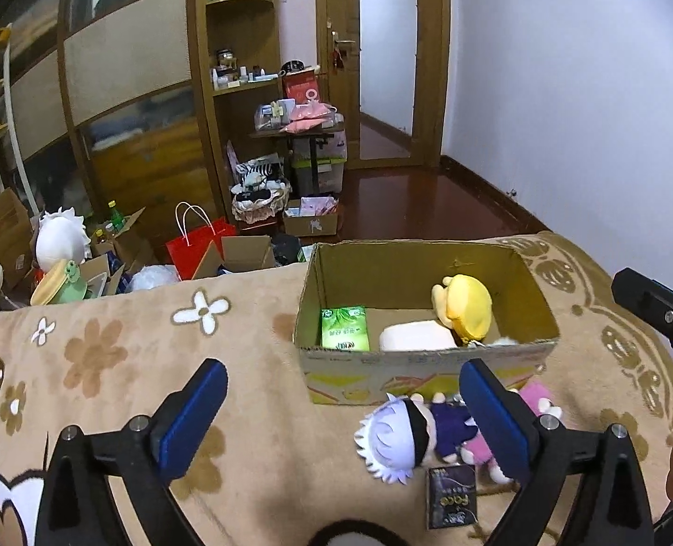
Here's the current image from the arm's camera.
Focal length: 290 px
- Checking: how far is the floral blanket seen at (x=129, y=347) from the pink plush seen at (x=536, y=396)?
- 53.0 cm
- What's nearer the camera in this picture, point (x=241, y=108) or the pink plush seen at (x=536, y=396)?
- the pink plush seen at (x=536, y=396)
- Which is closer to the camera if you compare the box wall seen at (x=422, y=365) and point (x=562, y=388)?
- the box wall seen at (x=422, y=365)
